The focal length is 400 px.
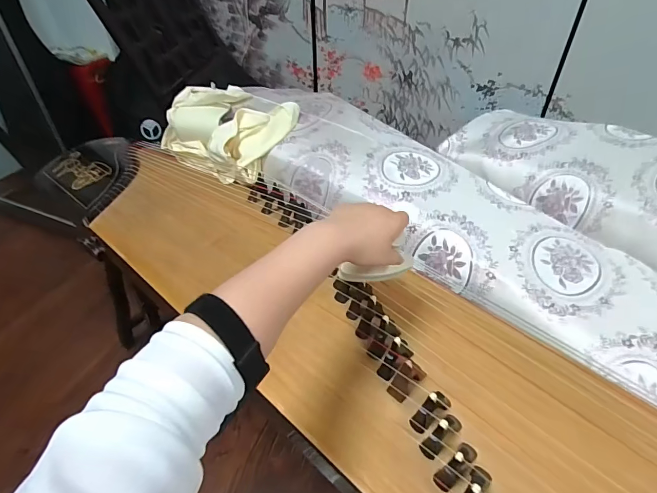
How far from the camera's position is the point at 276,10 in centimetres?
164.9

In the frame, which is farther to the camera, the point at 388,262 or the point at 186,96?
the point at 186,96

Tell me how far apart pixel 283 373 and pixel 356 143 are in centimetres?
49.3

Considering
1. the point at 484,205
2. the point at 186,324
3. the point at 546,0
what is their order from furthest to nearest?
the point at 546,0, the point at 484,205, the point at 186,324

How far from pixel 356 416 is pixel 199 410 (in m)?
0.28

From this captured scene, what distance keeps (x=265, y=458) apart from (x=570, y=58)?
63.06 inches

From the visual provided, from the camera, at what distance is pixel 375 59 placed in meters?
1.62

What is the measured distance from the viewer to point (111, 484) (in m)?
0.18

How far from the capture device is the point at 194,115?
0.96m

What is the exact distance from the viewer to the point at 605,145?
841 millimetres

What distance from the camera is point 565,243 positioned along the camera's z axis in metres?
0.69

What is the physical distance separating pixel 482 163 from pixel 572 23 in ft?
2.70

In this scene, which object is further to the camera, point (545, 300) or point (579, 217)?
point (579, 217)

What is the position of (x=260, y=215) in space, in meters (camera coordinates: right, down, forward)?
(-0.127, -0.058, 0.743)

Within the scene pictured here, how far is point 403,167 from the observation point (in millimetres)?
764

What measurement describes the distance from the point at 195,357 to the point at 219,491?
0.92m

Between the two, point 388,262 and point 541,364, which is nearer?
point 388,262

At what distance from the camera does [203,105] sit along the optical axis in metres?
0.97

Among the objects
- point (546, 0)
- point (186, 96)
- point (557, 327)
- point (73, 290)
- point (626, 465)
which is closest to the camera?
point (626, 465)

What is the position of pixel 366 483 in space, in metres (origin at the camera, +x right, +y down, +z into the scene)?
(0.041, 0.257, 0.428)

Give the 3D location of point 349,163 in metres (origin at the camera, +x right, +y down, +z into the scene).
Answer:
(0.042, -0.165, 0.790)

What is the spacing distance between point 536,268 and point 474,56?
1144 millimetres

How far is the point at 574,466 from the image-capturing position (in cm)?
39.3
